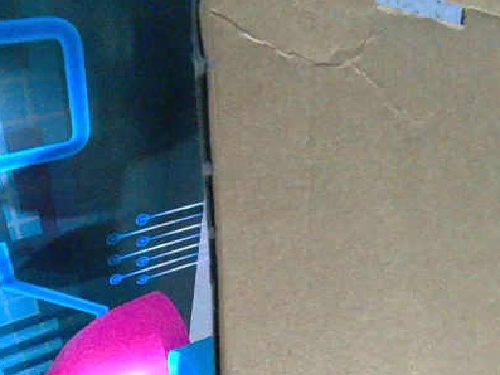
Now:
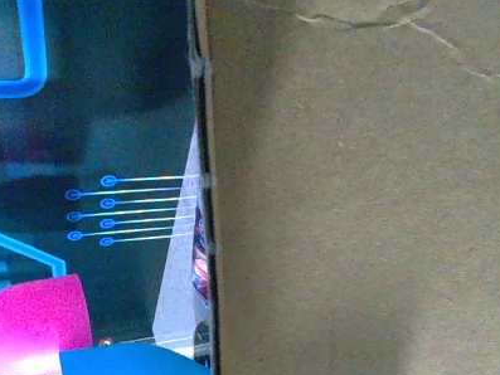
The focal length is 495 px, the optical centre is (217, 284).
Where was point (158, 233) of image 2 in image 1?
[185, 262]
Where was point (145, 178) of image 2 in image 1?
[172, 210]
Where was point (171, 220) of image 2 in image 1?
[196, 247]
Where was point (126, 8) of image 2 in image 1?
[150, 62]
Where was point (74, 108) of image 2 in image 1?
[112, 157]
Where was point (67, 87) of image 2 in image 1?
[106, 139]
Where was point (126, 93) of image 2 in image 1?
[153, 136]
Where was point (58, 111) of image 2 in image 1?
[100, 162]
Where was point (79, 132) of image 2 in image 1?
[117, 178]
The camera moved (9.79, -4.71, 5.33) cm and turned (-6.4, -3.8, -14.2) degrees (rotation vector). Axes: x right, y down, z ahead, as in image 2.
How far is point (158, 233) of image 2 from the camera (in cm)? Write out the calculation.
Same point in image 1: (185, 262)
Lens distortion: small
Corrected for the turn = (185, 262) rotated by (6.4, 3.8, 14.2) degrees = (231, 204)
Parallax in x = 231 − 158 = 73 px
Pixels from centre = 231 − 217 = 14 px
Depth = (focal length × move right − pixels from centre × move ahead) ÷ parallax = (495 × 9.79 − 14 × 5.33) ÷ 73 = (4846.05 − 74.62) ÷ 73 = 4771.43 ÷ 73 = 65.4 cm
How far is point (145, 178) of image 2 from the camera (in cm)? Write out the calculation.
Same point in image 1: (172, 210)
Lens distortion: small
Corrected for the turn = (172, 210) rotated by (6.4, 3.8, 14.2) degrees = (231, 148)
Parallax in x = 231 − 145 = 86 px
Pixels from centre = 231 − 217 = 14 px
Depth = (focal length × move right − pixels from centre × move ahead) ÷ parallax = (495 × 9.79 − 14 × 5.33) ÷ 86 = (4846.05 − 74.62) ÷ 86 = 4771.43 ÷ 86 = 55.5 cm
